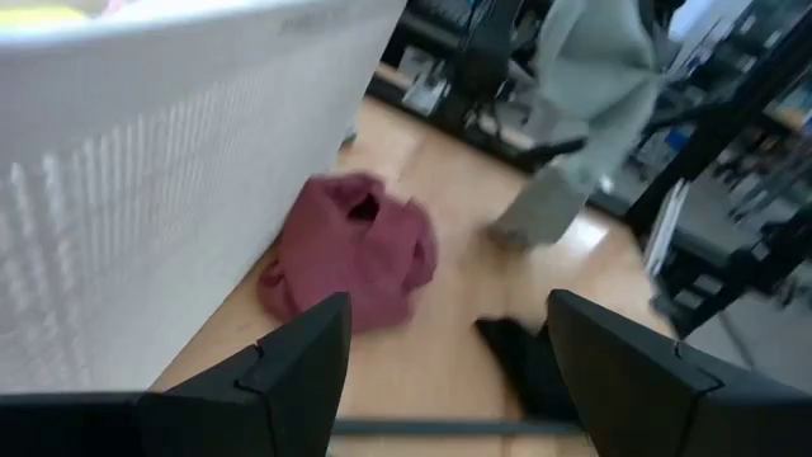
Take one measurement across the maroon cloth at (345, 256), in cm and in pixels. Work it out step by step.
True size ≈ 11.7 cm
Edge pixels: (283, 229), (414, 287)
Size in the image = √((414 - 283)² + (287 - 229)²) = 143 px
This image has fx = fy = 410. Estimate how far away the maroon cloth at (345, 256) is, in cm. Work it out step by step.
Depth = focal length × true size / size in the image = 410 × 11.7 / 143 = 33.5 cm
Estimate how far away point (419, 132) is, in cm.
63.9
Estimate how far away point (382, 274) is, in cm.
32.1
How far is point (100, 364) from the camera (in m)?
0.152
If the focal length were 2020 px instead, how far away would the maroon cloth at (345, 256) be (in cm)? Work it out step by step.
Depth = focal length × true size / size in the image = 2020 × 11.7 / 143 = 165.3 cm
